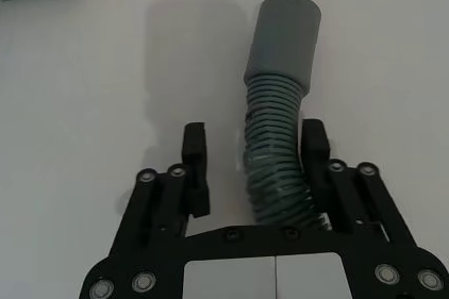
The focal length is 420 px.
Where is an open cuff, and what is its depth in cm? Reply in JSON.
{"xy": [286, 35], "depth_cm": 15.1}
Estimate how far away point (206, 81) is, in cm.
17.0
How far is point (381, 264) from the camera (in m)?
0.107
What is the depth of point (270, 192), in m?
0.148
